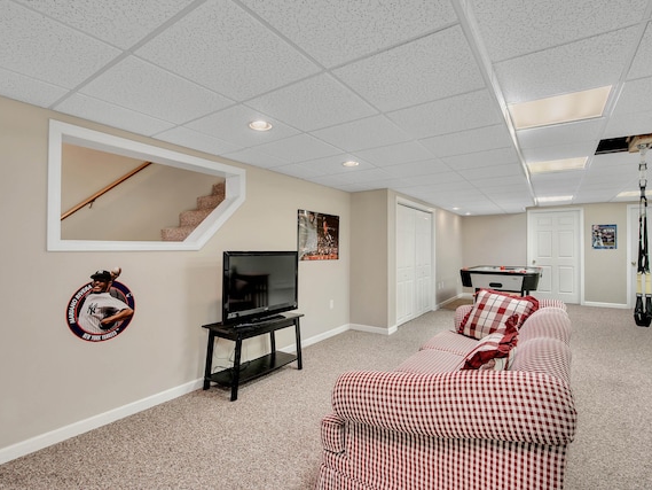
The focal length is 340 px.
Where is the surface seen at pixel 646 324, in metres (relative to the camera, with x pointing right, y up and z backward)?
(2.61, -0.64, -2.77)

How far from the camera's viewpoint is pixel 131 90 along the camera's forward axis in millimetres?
1937

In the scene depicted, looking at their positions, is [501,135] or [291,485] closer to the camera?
[291,485]

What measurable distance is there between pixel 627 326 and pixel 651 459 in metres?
4.27

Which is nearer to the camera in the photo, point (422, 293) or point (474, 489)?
point (474, 489)

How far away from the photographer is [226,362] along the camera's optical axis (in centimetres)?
336

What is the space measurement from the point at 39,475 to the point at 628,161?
561cm

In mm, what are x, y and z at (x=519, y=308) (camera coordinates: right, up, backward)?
(1639, -534, -2876)

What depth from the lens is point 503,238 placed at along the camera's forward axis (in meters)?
8.38

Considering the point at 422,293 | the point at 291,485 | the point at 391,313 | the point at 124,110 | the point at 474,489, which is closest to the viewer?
the point at 474,489

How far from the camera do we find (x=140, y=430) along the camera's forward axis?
2377mm

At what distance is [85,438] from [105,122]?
7.21ft

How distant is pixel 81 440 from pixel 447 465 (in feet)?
7.82

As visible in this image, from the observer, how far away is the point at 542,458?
1083mm

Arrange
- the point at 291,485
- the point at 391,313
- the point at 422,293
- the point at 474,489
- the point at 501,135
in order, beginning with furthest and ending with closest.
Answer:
the point at 422,293, the point at 391,313, the point at 501,135, the point at 291,485, the point at 474,489

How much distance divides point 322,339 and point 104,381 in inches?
107

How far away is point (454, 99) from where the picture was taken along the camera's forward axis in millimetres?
2026

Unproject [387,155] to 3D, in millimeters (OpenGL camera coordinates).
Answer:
(592, 856, -3250)

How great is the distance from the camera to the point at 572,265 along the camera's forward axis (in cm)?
739

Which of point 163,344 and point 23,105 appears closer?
point 23,105

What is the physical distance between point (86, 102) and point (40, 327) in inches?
58.0

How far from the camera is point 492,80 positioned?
1858 mm

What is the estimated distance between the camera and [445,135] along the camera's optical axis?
2.67 metres
